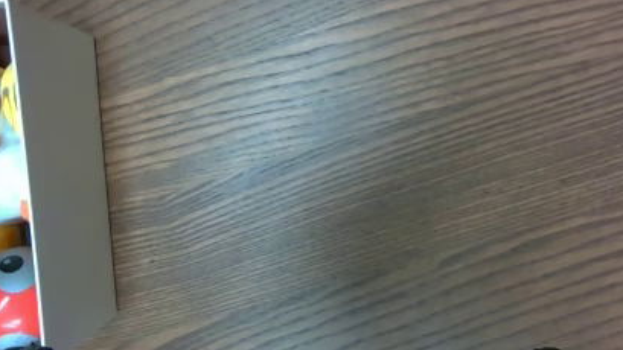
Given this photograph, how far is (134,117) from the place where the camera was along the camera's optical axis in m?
0.329

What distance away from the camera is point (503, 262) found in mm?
329

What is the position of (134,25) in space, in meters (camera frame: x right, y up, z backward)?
(-0.118, 0.100, -0.325)

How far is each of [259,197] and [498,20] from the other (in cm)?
18.9

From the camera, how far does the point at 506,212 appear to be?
327 mm

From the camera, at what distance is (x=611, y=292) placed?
0.328 meters

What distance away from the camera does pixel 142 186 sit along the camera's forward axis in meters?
0.332

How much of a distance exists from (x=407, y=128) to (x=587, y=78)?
0.115m

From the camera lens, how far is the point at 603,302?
1.077ft

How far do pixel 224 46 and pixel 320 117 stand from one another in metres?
0.078

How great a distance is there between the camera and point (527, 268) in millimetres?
329

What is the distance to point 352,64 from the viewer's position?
324mm

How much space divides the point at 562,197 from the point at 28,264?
0.325m

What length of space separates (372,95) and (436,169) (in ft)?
0.209

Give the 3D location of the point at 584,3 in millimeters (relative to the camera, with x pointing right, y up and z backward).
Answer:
(168, 106, -317)

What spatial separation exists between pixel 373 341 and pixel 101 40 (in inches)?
10.81

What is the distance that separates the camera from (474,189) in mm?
326

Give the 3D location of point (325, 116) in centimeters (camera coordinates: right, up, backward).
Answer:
(0.8, 3.8, -32.6)
